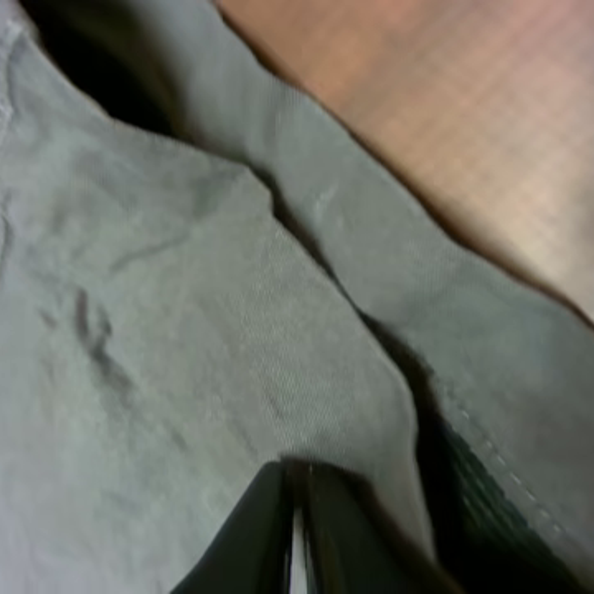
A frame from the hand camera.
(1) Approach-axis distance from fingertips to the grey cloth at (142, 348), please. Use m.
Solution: 0.039
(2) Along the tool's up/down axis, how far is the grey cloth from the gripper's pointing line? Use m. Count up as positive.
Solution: 0.006
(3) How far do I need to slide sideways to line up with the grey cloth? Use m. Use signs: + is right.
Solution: -0.037
